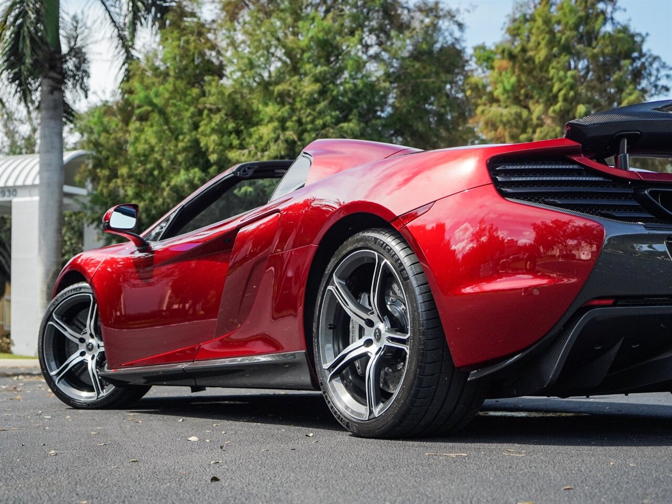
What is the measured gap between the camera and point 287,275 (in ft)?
12.3

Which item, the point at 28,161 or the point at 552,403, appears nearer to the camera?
the point at 552,403

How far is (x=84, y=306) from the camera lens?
18.3ft

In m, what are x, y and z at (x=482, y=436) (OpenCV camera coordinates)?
(0.59, 0.74, 3.46)

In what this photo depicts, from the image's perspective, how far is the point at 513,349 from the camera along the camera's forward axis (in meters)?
2.95

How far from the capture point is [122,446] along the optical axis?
3529 millimetres

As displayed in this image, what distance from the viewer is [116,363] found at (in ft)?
16.6

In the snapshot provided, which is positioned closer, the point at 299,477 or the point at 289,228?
the point at 299,477

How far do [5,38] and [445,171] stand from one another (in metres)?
14.2

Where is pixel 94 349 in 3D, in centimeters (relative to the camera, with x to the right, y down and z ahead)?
(-152, 61, 541)

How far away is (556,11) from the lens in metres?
27.4

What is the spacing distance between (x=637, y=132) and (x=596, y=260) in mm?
630

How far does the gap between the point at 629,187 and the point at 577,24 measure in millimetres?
25565

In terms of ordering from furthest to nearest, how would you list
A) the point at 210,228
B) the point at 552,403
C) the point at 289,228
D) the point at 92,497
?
the point at 552,403, the point at 210,228, the point at 289,228, the point at 92,497

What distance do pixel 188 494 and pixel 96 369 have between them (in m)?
3.02

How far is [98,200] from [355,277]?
21.2 metres

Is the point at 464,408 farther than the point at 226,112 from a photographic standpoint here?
No

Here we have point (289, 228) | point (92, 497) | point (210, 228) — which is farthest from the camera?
point (210, 228)

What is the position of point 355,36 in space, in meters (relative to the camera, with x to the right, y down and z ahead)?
(0.48, -5.44, 21.64)

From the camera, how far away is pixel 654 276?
2.86 meters

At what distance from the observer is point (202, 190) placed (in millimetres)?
5035

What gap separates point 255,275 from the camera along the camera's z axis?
395 centimetres

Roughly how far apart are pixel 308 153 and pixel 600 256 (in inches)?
69.6
